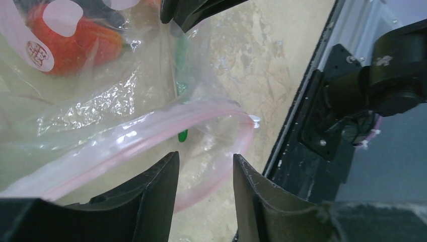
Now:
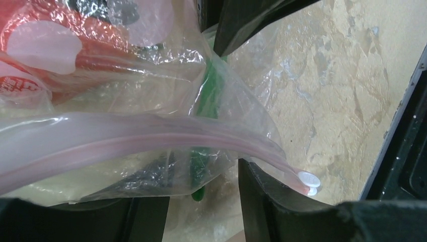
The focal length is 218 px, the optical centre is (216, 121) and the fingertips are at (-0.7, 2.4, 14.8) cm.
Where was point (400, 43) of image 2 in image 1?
[296, 52]
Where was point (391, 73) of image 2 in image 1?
[291, 70]
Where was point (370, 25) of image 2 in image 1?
[276, 40]
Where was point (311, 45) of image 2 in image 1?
[238, 49]
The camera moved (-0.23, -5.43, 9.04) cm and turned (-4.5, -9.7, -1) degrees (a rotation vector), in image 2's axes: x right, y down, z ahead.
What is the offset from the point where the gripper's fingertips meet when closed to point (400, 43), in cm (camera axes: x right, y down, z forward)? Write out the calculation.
In image 1: (296, 52)
Lens distortion: small
With the camera's turn undone = (296, 52) rotated by (4.5, 9.7, 1) degrees = (346, 28)
Disparity in x = 346 - 400 = -54 px
Pixels from centre = 346 - 216 = 130 px
Depth = (focal length * move right - pixels from centre * move ahead) / disparity = (218 * (-0.23) - 130 * 9.04) / (-54) = (-50.14 - 1175.2) / (-54) = -1225.34 / (-54) = 22.7 cm
Right of the camera: about 19.4 cm
Down from the camera: about -8.3 cm
From the fingertips = (right, down, depth) - fingertips = (19.4, -8.3, 22.7) - (-0.7, 2.4, 14.8) = (20.1, -10.7, 7.9) cm
Between the fingers? no
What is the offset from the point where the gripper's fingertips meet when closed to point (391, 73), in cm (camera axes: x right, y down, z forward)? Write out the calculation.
In image 1: (291, 70)
Lens distortion: small
With the camera's turn undone = (291, 70) rotated by (4.5, 9.7, 1) degrees = (339, 48)
Disparity in x = 339 - 391 = -52 px
Pixels from centre = 339 - 216 = 123 px
Depth = (focal length * move right - pixels from centre * move ahead) / disparity = (218 * (-0.23) - 123 * 9.04) / (-52) = (-50.14 - 1111.92) / (-52) = -1162.06 / (-52) = 22.3 cm
Right of the camera: about 18.2 cm
Down from the camera: about -5.0 cm
From the fingertips = (right, down, depth) - fingertips = (18.2, -5.0, 22.3) - (-0.7, 2.4, 14.8) = (18.9, -7.4, 7.5) cm
Between the fingers? no
